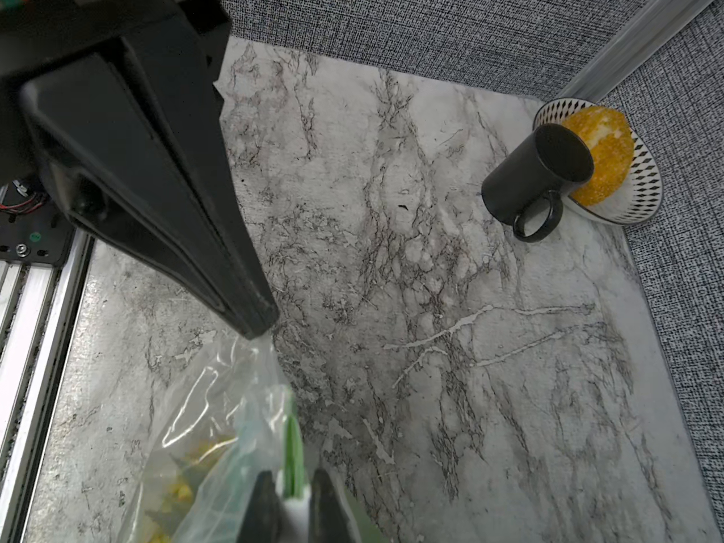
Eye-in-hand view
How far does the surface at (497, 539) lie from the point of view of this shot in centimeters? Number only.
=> 41.0
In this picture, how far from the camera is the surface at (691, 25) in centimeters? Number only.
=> 64.7
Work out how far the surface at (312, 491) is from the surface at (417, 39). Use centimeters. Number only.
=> 70.5
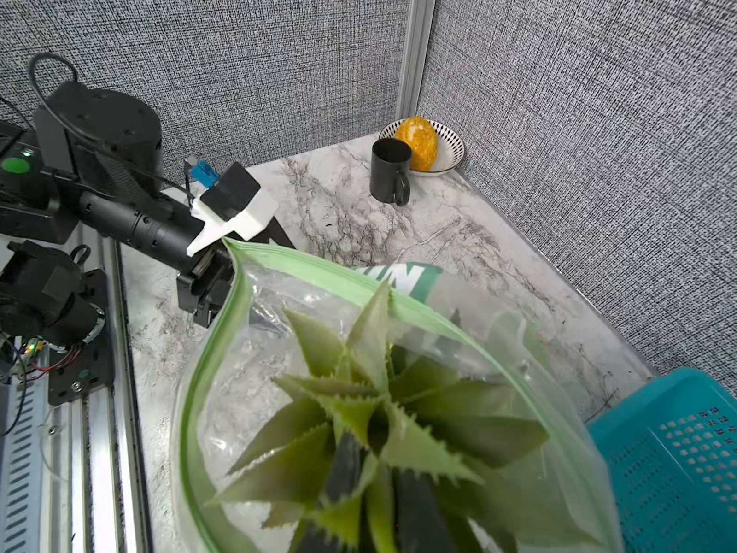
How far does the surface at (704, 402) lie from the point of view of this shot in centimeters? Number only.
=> 38.1
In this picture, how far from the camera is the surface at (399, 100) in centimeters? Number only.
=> 86.3
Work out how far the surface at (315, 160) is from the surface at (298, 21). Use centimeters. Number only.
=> 25.3
